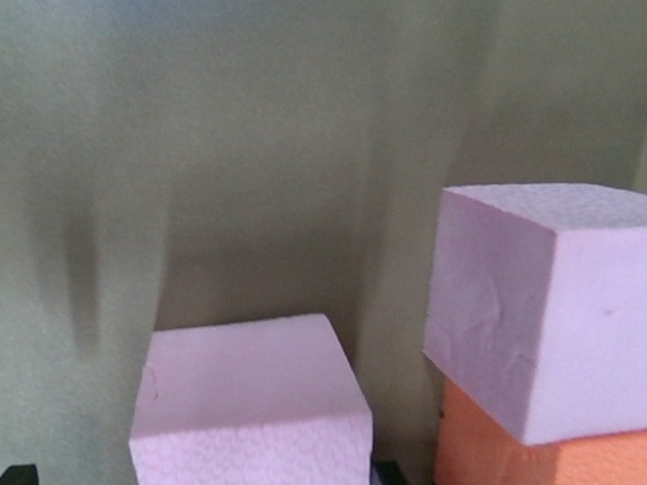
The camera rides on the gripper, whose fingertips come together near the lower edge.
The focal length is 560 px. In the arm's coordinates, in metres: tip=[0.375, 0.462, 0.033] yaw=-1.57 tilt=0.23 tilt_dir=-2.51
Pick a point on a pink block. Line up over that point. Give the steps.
Pink block: pixel (254, 461)
Going straight down, the gripper lands at: (205, 471)
Offset right in the image ≈ 0.011 m
Offset up in the image ≈ 0.019 m
Image right, in the arm's axes = (cos(yaw), sin(yaw)) = (cos(-1.57), sin(-1.57)) = (0.001, -1.000)
Image up, in the arm's axes = (-sin(yaw), cos(yaw)) = (1.000, 0.001)
Move = offset right * image right + offset up * image up = 0.011 * (0.001, -1.000) + 0.019 * (1.000, 0.001) = (0.019, -0.011) m
Target = tip + move = (0.375, 0.462) + (0.019, -0.011) = (0.394, 0.451) m
Length of the move = sqrt(0.019^2 + (-0.011)^2) = 0.022 m
Lined up already (within 0.02 m)? 0.022 >= 0.02, so no
